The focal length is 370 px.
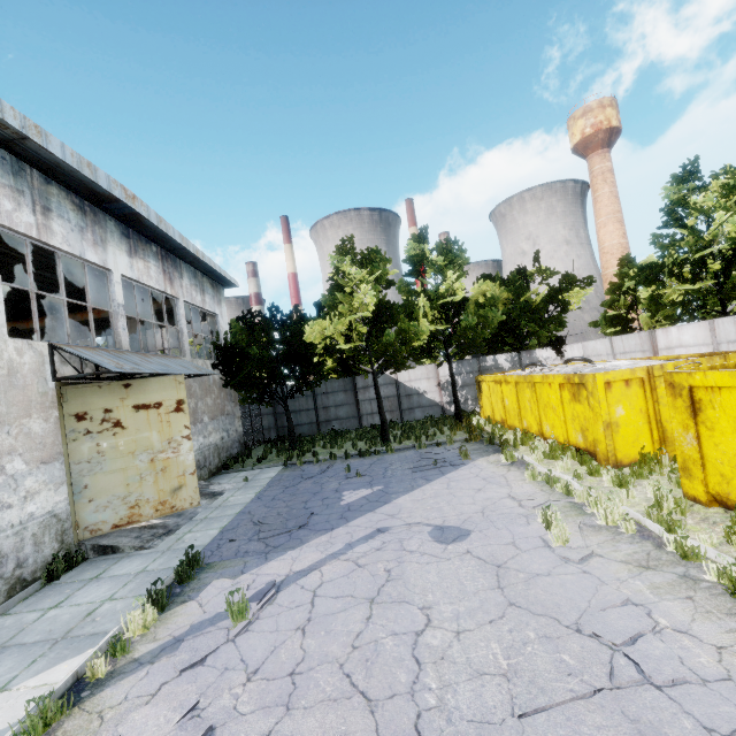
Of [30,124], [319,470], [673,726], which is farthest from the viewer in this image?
[319,470]

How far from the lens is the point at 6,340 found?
26.3 ft

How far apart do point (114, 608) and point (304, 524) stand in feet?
12.7

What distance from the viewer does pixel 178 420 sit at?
1061 centimetres

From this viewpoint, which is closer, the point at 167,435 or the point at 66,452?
the point at 66,452

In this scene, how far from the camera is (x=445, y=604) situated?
5312 millimetres

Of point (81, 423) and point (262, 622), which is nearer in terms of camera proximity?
point (262, 622)

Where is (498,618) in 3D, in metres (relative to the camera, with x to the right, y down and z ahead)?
(1.73, 3.31, 4.87)

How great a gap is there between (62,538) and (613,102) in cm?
8316

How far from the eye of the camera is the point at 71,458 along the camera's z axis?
9.19 m

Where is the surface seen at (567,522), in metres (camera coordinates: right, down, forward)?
(3.86, 2.99, 7.12)

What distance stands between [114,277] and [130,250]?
1.65m

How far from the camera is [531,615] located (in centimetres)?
482

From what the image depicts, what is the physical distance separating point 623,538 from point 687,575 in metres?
1.21

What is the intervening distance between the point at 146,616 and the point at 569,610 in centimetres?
619

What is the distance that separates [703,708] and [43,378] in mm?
12425

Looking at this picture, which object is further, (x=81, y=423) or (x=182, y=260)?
(x=182, y=260)

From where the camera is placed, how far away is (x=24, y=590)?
743 cm

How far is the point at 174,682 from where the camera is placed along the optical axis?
456 centimetres

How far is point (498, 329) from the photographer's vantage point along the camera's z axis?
84.3 feet

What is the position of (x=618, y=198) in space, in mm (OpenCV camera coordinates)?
(41185, -27930, 60594)

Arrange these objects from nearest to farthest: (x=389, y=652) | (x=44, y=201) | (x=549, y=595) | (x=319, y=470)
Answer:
(x=389, y=652) < (x=549, y=595) < (x=44, y=201) < (x=319, y=470)

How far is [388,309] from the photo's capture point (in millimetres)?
18656
